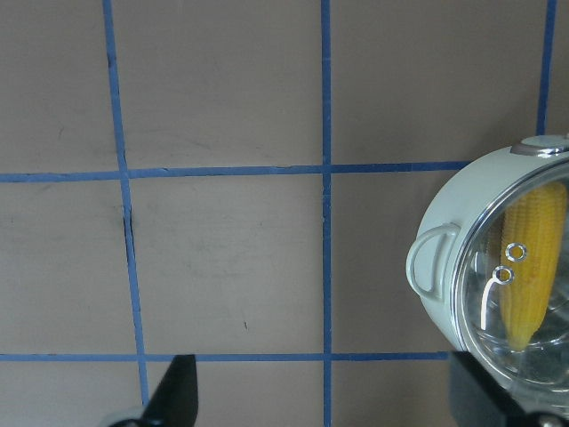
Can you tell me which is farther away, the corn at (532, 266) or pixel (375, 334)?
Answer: Pixel (375, 334)
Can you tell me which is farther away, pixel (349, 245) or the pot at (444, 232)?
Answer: Pixel (349, 245)
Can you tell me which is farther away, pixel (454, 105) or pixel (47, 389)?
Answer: Pixel (47, 389)
